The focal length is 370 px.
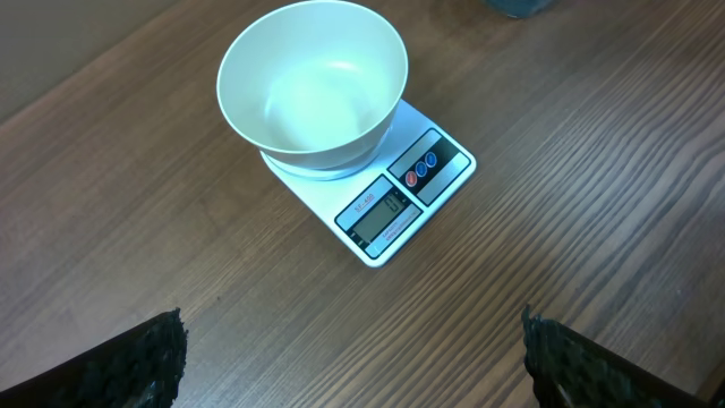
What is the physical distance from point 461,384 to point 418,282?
0.09 metres

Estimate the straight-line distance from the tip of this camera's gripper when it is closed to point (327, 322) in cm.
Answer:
25.5

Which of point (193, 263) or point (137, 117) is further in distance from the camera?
point (137, 117)

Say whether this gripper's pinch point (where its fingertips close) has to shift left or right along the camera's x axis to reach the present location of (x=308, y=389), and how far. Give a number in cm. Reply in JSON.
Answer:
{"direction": "left", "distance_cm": 4.6}

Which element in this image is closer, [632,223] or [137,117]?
[632,223]

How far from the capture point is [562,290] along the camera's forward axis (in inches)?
12.98

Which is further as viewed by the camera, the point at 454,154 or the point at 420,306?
the point at 454,154

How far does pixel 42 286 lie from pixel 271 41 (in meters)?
0.34

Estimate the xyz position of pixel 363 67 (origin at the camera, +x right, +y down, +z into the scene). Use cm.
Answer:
(0.0, -13.9, 37.3)

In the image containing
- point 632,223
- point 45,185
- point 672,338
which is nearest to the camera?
point 672,338

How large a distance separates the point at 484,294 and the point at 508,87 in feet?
0.77

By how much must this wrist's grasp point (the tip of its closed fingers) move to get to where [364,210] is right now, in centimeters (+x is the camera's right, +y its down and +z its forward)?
(0.2, -2.9, 25.5)

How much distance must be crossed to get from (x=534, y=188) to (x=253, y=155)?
29.9 centimetres

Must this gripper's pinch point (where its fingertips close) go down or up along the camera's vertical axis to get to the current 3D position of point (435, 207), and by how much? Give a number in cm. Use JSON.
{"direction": "up", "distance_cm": 3.1}

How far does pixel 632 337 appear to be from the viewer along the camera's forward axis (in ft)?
1.02

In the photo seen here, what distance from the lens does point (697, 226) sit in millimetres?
341

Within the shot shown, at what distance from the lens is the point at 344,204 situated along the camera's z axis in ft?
1.16

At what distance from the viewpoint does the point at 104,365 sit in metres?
0.07

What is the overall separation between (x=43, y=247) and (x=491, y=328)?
0.47 metres

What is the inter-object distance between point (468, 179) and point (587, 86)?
179mm

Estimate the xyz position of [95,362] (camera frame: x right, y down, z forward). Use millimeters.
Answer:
(-49, 29, 66)

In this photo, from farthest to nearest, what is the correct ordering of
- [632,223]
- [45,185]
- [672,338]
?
[45,185], [632,223], [672,338]

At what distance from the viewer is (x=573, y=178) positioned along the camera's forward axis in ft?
1.21

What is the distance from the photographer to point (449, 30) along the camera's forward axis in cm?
45.2

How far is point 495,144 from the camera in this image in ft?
1.27

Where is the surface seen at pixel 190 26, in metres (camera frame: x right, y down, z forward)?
(-0.233, -0.241, 0.493)

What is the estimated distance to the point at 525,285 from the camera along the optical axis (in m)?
0.33
